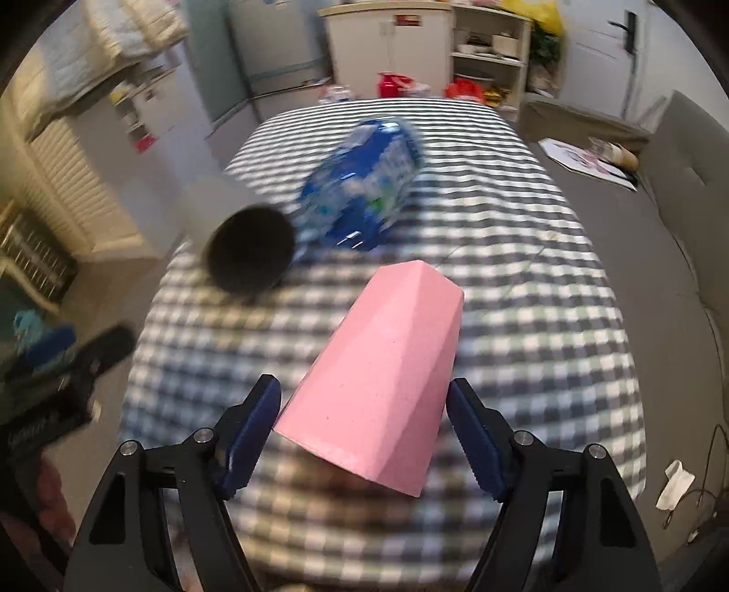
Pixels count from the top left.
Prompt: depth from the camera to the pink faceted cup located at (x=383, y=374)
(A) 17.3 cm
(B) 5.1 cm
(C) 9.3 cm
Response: (C)

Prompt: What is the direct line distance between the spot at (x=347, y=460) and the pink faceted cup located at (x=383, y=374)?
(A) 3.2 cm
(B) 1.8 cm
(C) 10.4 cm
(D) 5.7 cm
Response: (A)

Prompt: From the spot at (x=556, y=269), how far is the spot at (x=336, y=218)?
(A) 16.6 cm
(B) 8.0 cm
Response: (A)

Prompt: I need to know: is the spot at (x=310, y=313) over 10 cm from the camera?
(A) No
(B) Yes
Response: (B)

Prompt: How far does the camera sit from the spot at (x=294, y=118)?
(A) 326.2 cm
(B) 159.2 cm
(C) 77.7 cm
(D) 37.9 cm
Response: (D)

